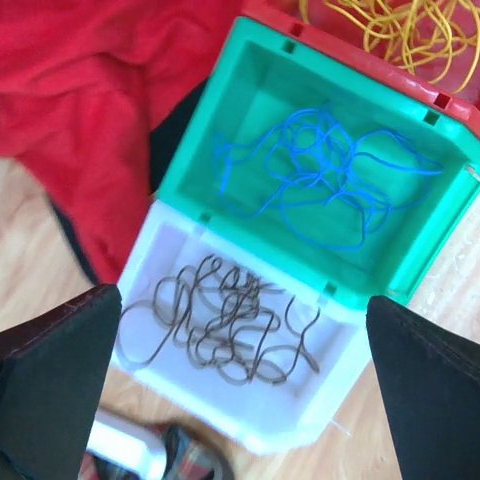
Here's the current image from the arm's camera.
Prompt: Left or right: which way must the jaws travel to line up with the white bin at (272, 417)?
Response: right

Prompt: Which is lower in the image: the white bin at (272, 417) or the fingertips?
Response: the white bin at (272, 417)

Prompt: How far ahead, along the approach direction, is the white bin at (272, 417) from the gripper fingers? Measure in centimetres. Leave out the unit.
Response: 2.5

